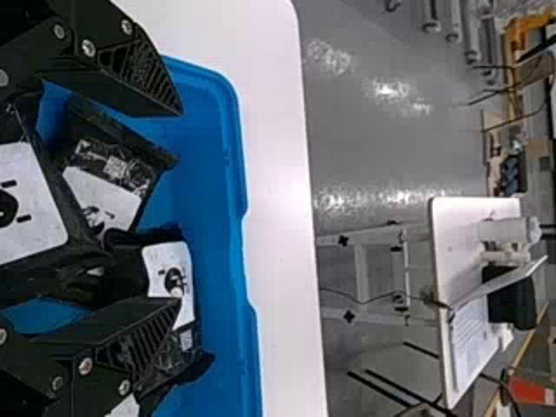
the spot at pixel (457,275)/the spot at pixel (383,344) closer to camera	the spot at pixel (457,275)
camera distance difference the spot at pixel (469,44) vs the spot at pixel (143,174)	3.37 meters
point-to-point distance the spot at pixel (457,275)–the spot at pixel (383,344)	1.20 meters
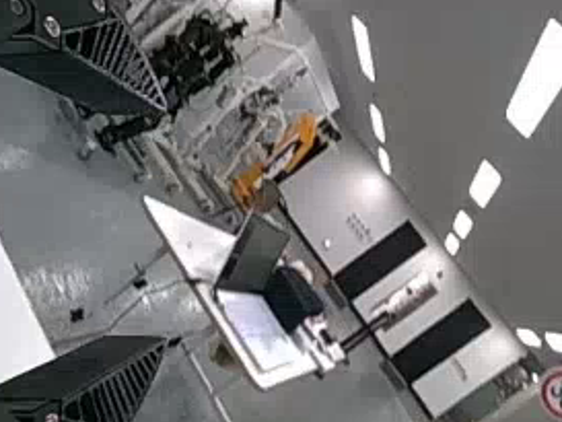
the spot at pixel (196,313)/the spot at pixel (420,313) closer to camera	the spot at pixel (196,313)
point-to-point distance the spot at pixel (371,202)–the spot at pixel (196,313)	6.56 meters
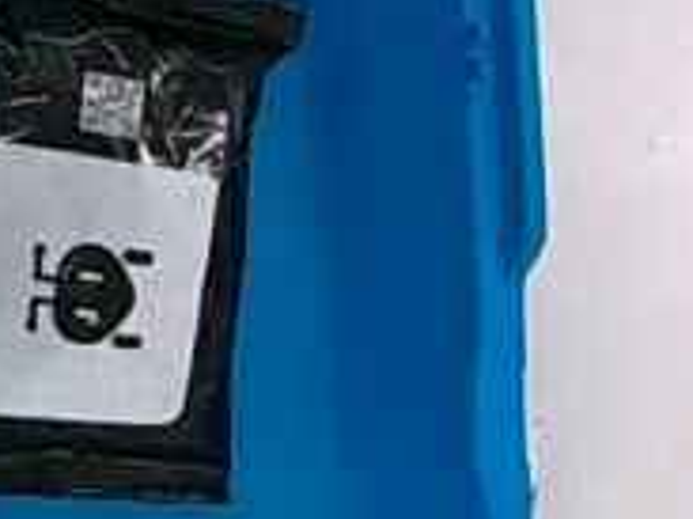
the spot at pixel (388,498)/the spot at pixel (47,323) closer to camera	the spot at pixel (47,323)
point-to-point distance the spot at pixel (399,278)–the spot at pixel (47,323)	0.09 meters
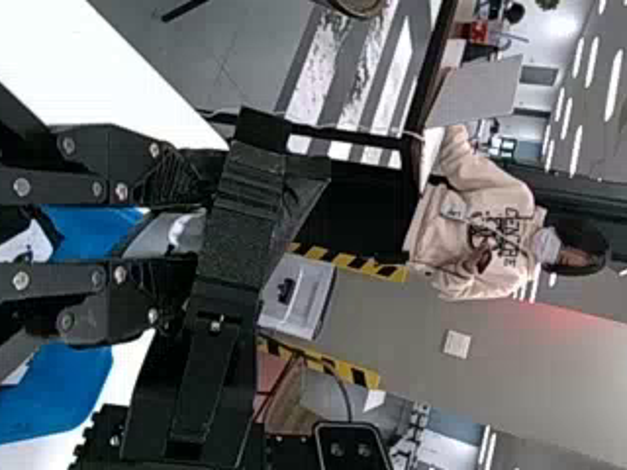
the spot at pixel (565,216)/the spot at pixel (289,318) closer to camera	the spot at pixel (565,216)
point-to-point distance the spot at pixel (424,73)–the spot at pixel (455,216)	0.56 meters
